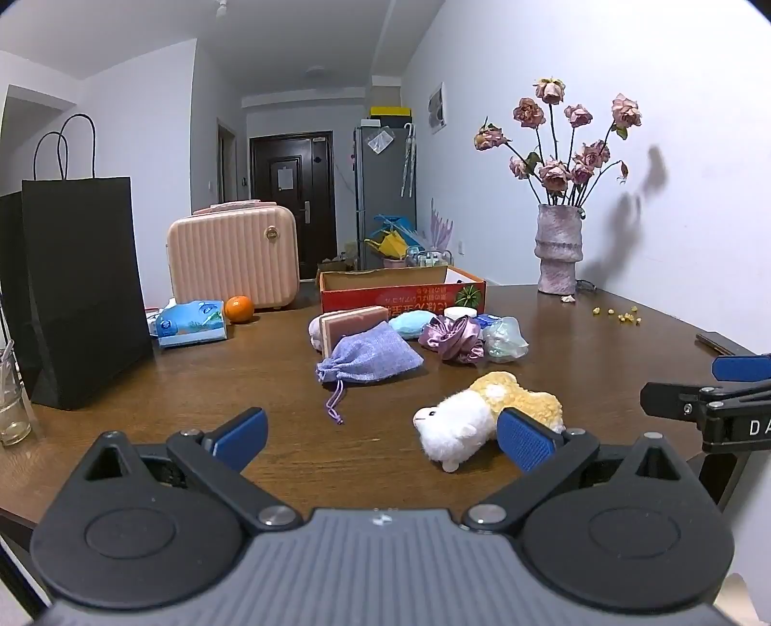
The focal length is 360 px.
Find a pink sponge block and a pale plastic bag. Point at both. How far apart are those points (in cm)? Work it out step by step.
Pink sponge block: pixel (338, 324), depth ≈ 50.1 cm
Pale plastic bag: pixel (504, 342), depth ≈ 48.9 cm
Gap across the image ≈ 23.5 cm
Depth gap = 50.1 − 48.9 = 1.2 cm
Total distance = √(gap across the image² + depth gap²) = √(23.5² + 1.2²) = 23.5 cm
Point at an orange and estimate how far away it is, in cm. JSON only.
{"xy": [239, 309], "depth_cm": 72.0}
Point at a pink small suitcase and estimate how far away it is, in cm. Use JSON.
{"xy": [234, 248], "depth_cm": 75.2}
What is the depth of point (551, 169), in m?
0.683
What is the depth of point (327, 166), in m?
4.770
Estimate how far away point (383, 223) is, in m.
3.189
